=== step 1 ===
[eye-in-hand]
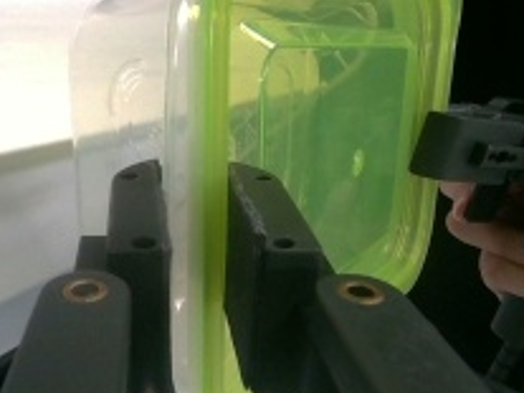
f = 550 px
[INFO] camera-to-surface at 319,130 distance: 0.20 metres.
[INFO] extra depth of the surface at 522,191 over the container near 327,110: 0.08 metres.
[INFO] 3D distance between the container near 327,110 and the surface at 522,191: 0.13 metres.
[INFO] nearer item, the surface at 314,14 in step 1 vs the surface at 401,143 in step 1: The surface at 314,14 in step 1.
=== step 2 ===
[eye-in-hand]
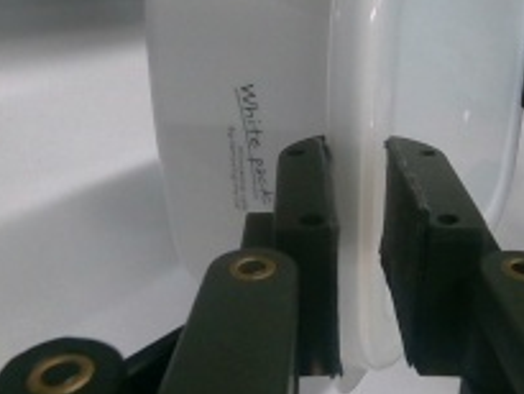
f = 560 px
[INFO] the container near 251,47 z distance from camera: 0.14 metres.
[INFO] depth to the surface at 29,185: 0.20 metres.
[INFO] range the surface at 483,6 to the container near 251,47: 0.08 metres.
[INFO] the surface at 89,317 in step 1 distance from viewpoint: 0.07 metres.
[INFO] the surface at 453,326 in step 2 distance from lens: 0.08 metres.
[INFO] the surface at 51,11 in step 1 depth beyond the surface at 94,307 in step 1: 0.40 metres.
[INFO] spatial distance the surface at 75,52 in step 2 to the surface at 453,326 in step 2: 0.20 metres.
